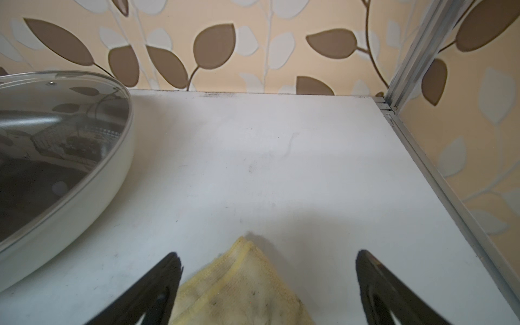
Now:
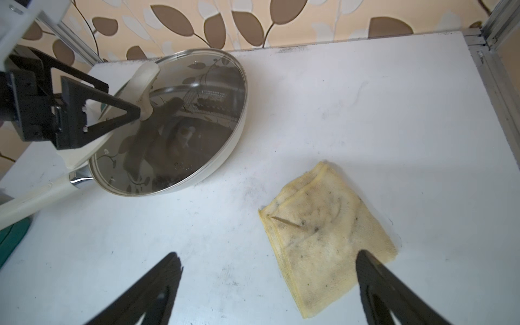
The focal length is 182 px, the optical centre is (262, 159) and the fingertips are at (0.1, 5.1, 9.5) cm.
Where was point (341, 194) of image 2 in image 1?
[271, 296]
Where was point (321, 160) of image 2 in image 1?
[243, 234]
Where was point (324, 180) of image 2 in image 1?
[244, 271]
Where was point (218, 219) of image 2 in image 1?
out of view
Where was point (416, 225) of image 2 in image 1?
out of view
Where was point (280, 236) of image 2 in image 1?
out of view
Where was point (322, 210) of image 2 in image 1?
out of view
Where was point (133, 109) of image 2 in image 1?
out of view
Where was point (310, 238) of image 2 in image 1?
out of view
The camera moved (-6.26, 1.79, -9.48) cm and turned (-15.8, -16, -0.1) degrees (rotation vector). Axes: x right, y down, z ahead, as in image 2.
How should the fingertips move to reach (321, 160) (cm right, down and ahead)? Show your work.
Same point in image 1: (243, 234)
Lens distortion: small
Without the rotation = (243, 234) rotated by (15.8, 16, 0.1) degrees = (294, 180)
Disparity in x = 294 - 321 = -27 px
Pixels from centre = 294 - 262 = 32 px
Depth = (focal length * move right - pixels from centre * move ahead) / disparity = (182 * (-6.26) - 32 * (-9.48)) / (-27) = (-1139.32 - (-303.36)) / (-27) = -835.96 / (-27) = 31.0 cm
Right of the camera = (x - centre x) * depth / focal length = (321 - 262) * 31.0 / 182 = 10.0 cm
Down from the camera = (y - centre y) * depth / focal length = (160 - 159) * 31.0 / 182 = 0.2 cm
From the fingertips = (right, down, depth) - fingertips = (10.0, 0.2, 31.0) - (0.1, 5.1, 9.5) = (9.9, -4.9, 21.5) cm
Is that point where the fingertips would close? no
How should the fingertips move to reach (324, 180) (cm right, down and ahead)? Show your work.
Same point in image 1: (244, 271)
Lens distortion: small, but non-square pixels can throw off triangulation
Depth ≈ 28.8 cm
Right of the camera ≈ 9.7 cm
Down from the camera ≈ 3.1 cm
From the fingertips = (right, down, depth) - fingertips = (9.7, 3.1, 28.8) - (0.1, 5.1, 9.5) = (9.6, -2.0, 19.3) cm
Is that point where the fingertips would close? no
